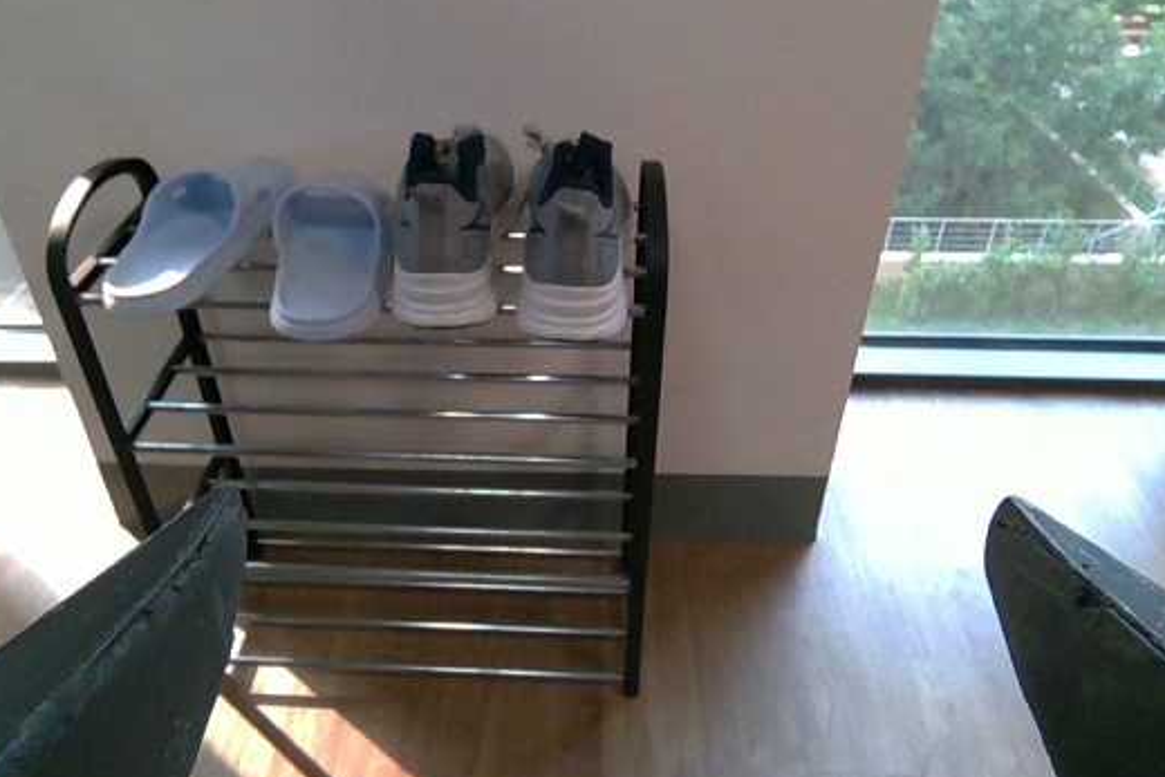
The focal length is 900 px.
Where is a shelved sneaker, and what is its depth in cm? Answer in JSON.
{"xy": [458, 180], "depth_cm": 67.5}
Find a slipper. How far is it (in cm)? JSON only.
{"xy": [202, 218], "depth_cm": 71.2}
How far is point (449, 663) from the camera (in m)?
0.979
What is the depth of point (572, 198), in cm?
65.6
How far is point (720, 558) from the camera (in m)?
1.109
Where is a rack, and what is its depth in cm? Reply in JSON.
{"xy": [516, 565], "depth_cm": 107.3}
